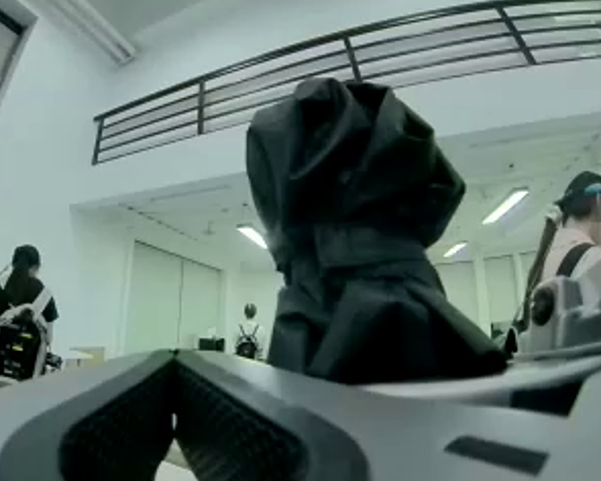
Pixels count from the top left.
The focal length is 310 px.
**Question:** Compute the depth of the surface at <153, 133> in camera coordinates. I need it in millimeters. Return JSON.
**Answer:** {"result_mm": 2820}

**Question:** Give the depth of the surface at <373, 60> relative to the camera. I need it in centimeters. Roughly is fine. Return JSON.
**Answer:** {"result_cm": 250}

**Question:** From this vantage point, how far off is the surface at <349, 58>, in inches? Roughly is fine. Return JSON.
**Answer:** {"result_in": 101}

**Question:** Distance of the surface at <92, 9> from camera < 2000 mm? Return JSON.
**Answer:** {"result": false}

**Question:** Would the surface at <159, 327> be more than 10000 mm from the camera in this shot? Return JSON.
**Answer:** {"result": false}

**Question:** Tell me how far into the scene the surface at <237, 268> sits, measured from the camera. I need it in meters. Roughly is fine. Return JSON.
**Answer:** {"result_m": 6.63}

